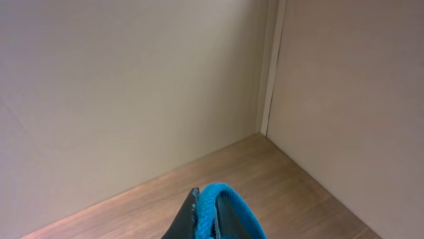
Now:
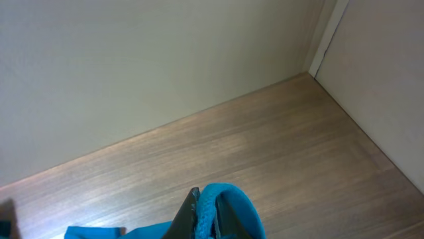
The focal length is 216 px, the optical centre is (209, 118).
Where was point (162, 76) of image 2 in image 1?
[146, 137]
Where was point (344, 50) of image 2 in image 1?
[279, 113]
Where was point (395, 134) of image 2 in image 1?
[324, 169]
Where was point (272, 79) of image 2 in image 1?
[234, 139]
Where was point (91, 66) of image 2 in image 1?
[92, 130]
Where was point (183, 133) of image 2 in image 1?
[162, 188]
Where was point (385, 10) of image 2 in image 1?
[294, 87]
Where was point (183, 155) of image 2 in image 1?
[162, 206]
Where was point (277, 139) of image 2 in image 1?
[241, 185]
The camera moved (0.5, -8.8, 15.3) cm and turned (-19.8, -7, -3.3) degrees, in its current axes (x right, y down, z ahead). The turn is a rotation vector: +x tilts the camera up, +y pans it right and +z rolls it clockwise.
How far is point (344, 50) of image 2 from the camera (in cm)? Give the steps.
Match in image 1: (279, 113)
Lens distortion: small
Corrected for the turn = (279, 113) rotated by (19.8, 7, 3.3) degrees = (318, 38)
Parallax in x = 318 - 344 = -26 px
Pixels from centre = 318 - 209 = 109 px
Depth = (focal length * move right - pixels from centre * move ahead) / parallax = (216 * 0.5 - 109 * 15.3) / (-26) = (108 - 1667.7) / (-26) = -1559.7 / (-26) = 60.0 cm
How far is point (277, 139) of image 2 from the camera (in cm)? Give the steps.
Match in image 1: (241, 185)
Lens distortion: small
Corrected for the turn = (241, 185) rotated by (19.8, 7, 3.3) degrees = (265, 111)
Parallax in y = 111 - 139 = -28 px
Pixels from centre = 111 - 118 = -7 px
Depth = (focal length * move down - pixels from centre * move ahead) / parallax = (216 * (-8.8) - (-7) * 15.3) / (-28) = (-1900.8 - (-107.1)) / (-28) = -1793.7 / (-28) = 64.1 cm
